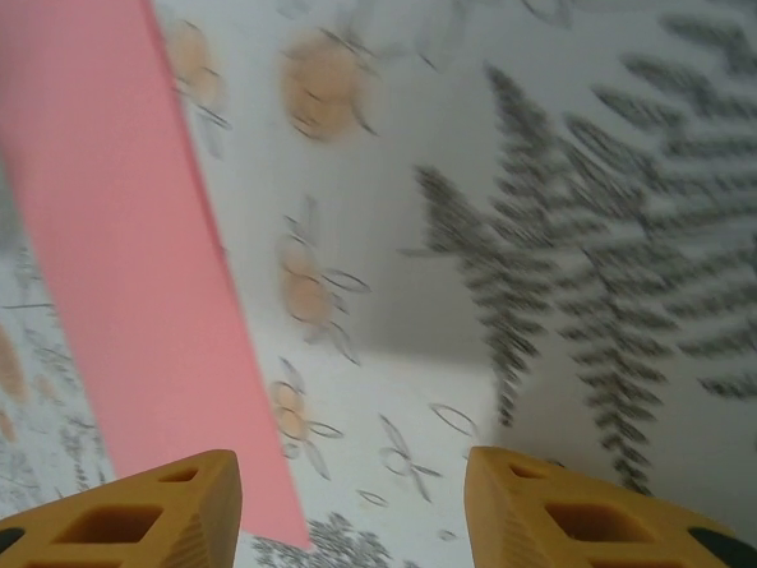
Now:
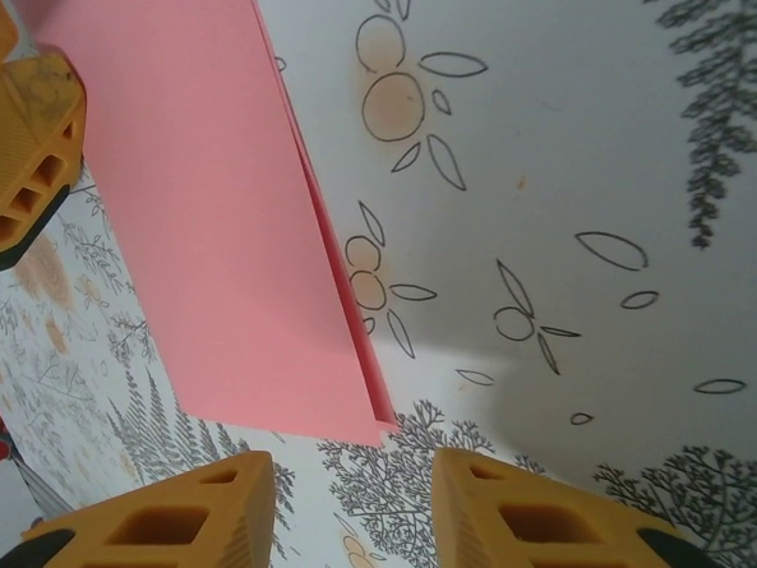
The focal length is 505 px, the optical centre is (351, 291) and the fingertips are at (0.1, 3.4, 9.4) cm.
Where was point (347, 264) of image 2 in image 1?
[273, 400]
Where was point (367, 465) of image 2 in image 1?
[293, 563]
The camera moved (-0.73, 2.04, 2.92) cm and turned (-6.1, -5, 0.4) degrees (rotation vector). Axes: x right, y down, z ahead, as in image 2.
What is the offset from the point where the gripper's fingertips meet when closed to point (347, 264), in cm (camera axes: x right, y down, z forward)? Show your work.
Same point in image 1: (273, 400)
Lens distortion: small
Corrected for the turn = (273, 400) rotated by (6.1, 5, -0.4) degrees = (319, 344)
Disparity in y = 344 - 264 = 80 px
Pixels from centre = 344 - 291 = 53 px
Depth = (focal length · move down - pixels from centre · move ahead) / disparity = (505 · 2.04 - 53 · 2.92) / 80 = (1030.2 - 154.76) / 80 = 875.44 / 80 = 10.9 cm
Right of the camera = (x - centre x) · depth / focal length = (347 - 351) · 10.9 / 505 = -0.1 cm
Down from the camera = (y - centre y) · depth / focal length = (264 - 291) · 10.9 / 505 = -0.6 cm
From the fingertips = (right, down, depth) - fingertips = (-0.1, -0.6, 10.9) - (0.1, 3.4, 9.4) = (-0.2, -4.0, 1.5) cm
Between the fingers? no
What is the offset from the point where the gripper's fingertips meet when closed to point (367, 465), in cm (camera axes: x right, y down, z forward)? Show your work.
Same point in image 1: (293, 563)
Lens distortion: small
Corrected for the turn = (293, 563) rotated by (6.1, 5, -0.4) degrees = (341, 496)
Disparity in y = 496 - 465 = 31 px
Pixels from centre = 496 - 291 = 205 px
Depth = (focal length · move down - pixels from centre · move ahead) / disparity = (505 · 2.04 - 205 · 2.92) / 31 = (1030.2 - 598.6) / 31 = 431.6 / 31 = 13.9 cm
Right of the camera = (x - centre x) · depth / focal length = (367 - 351) · 13.9 / 505 = 0.4 cm
Down from the camera = (y - centre y) · depth / focal length = (465 - 291) · 13.9 / 505 = 4.8 cm
From the fingertips = (right, down, depth) - fingertips = (0.4, 4.8, 13.9) - (0.1, 3.4, 9.4) = (0.3, 1.4, 4.5) cm
Between the fingers? no
